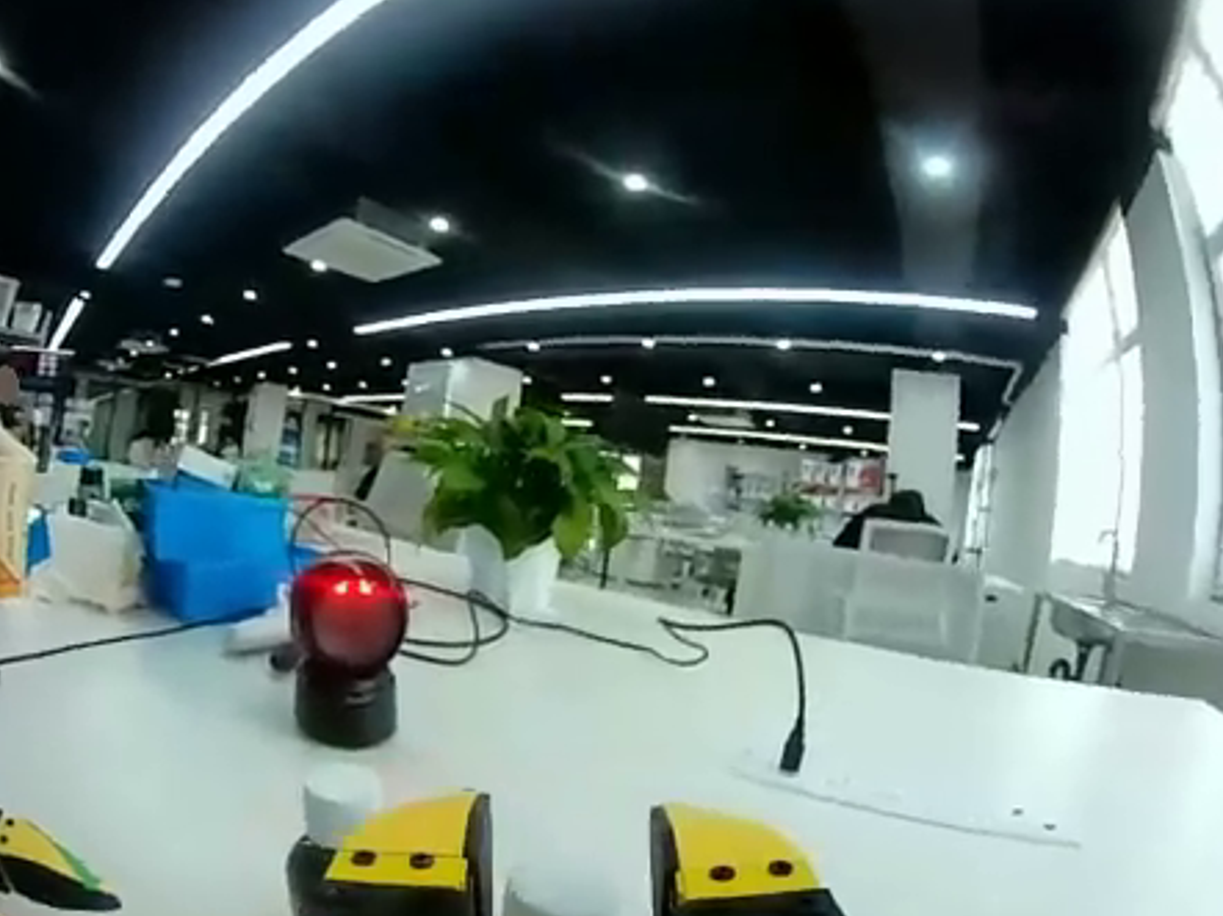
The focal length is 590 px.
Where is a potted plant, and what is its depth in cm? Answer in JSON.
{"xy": [524, 488], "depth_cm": 82.0}
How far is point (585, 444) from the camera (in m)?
0.84
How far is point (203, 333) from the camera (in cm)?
497.1
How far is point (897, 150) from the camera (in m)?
2.21
